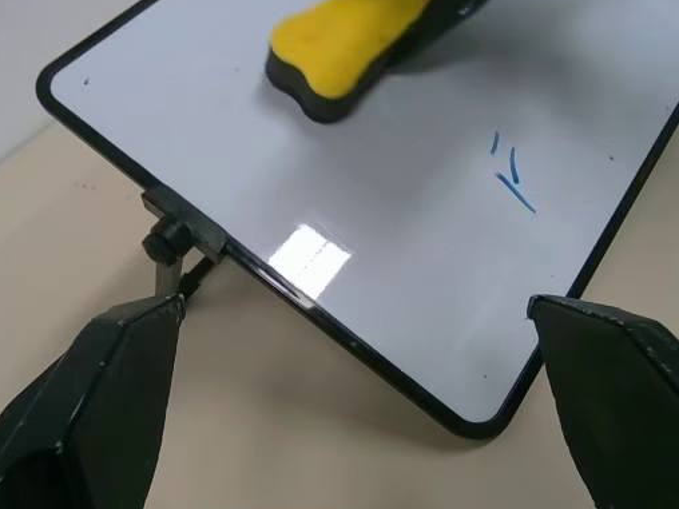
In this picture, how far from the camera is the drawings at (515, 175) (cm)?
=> 20.0
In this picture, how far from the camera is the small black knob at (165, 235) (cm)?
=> 15.7
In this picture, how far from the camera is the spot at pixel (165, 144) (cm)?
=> 17.6
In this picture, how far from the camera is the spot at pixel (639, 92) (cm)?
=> 22.8
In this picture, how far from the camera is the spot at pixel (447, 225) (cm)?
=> 18.6
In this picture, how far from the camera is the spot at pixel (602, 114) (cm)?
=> 22.0
